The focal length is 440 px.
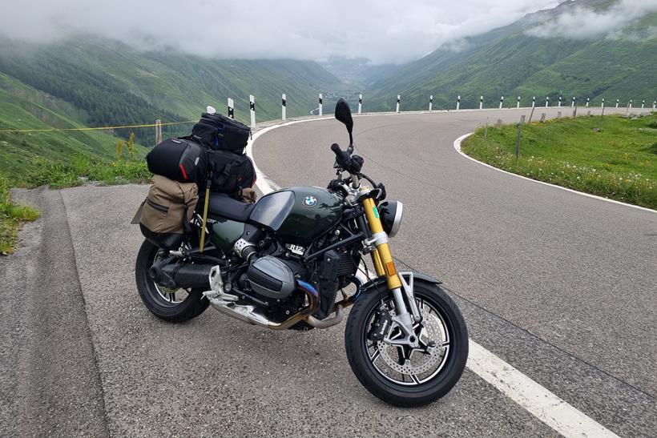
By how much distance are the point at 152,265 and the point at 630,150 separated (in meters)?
23.9

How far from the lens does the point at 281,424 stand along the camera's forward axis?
2449 mm

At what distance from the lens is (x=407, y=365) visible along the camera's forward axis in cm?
269

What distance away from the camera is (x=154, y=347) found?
3.15 m

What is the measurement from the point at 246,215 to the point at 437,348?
1.52m

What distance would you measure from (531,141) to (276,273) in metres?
21.5

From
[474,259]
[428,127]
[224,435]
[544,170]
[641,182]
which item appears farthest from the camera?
[428,127]

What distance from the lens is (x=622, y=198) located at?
27.3ft

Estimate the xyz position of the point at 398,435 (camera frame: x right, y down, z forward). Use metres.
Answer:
(0.38, 1.17, 2.38)

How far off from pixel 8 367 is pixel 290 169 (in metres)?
6.63

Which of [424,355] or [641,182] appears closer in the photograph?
[424,355]

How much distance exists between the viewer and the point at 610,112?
44.5 m

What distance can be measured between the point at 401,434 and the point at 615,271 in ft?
11.7

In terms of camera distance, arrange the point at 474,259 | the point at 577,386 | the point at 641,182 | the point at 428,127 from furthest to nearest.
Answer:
the point at 428,127 > the point at 641,182 > the point at 474,259 > the point at 577,386

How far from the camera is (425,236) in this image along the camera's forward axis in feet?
18.3

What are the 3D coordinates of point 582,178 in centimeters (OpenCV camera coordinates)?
(544, -87, 948)

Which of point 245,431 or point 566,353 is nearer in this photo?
point 245,431

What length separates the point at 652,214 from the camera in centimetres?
718

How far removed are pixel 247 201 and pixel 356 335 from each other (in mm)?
1412

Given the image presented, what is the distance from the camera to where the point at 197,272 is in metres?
3.23

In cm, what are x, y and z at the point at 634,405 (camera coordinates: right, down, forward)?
(182, 111, 263)

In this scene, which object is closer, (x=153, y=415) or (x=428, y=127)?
(x=153, y=415)

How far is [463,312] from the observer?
371cm
